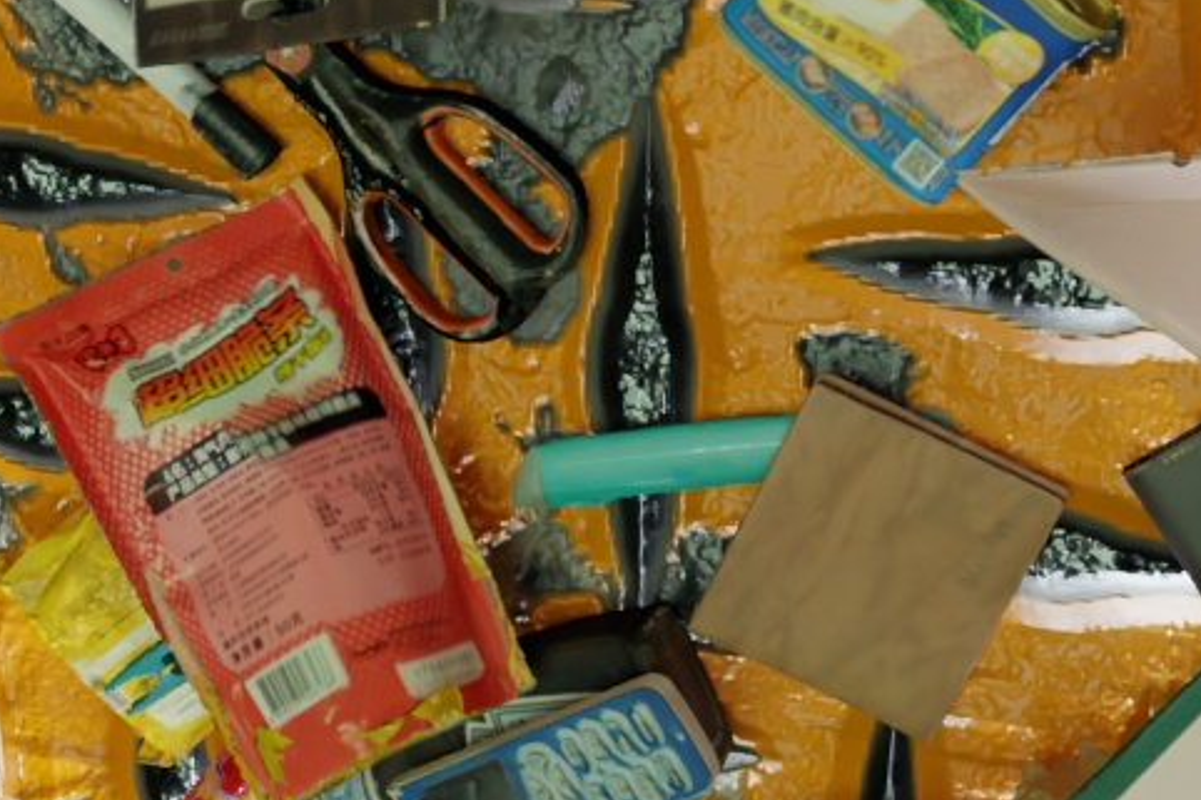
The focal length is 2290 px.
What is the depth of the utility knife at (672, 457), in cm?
82.9
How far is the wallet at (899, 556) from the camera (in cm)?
81.9
